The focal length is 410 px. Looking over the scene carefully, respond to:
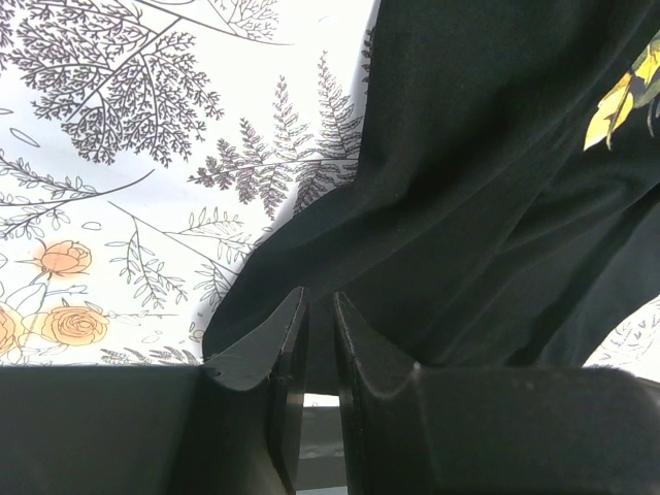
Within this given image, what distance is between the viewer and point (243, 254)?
0.622ft

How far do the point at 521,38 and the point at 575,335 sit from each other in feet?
0.776

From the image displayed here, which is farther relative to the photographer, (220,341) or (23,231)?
(220,341)

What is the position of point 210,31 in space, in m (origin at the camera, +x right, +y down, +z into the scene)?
(-0.037, -0.073, 0.133)

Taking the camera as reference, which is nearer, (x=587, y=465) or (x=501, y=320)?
(x=587, y=465)

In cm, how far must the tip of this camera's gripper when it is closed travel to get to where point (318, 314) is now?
7.3

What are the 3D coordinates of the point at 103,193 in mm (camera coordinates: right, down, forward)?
(-84, -22, 155)

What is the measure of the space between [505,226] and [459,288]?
45 mm

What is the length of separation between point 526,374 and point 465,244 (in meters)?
0.191

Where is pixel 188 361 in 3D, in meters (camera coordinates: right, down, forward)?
(-0.074, 0.061, 0.222)

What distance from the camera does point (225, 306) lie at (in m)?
0.202

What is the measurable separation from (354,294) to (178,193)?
106 millimetres

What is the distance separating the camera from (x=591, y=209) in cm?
22.0

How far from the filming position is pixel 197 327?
8.22 inches

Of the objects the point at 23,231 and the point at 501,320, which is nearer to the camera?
the point at 23,231

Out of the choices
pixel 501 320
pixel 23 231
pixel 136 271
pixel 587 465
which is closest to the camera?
pixel 587 465

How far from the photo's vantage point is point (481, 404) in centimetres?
3.2

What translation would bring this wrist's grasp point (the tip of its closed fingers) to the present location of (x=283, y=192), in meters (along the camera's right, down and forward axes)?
(-0.015, -0.044, 0.026)

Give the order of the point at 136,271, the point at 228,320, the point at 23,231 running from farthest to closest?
the point at 228,320 > the point at 136,271 > the point at 23,231

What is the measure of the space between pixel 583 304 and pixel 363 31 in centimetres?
24.5

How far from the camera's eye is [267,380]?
0.070 m

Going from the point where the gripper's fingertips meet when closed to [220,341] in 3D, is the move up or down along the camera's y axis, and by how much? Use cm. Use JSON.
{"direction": "down", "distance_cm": 2.9}

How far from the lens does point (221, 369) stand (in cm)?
7.6

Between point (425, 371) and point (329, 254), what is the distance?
162mm

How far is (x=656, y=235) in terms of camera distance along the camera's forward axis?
0.251 m

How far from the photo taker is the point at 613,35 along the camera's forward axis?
0.152 meters

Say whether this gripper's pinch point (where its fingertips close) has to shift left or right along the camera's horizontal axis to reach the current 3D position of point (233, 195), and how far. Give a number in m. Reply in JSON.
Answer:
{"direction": "left", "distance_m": 0.036}
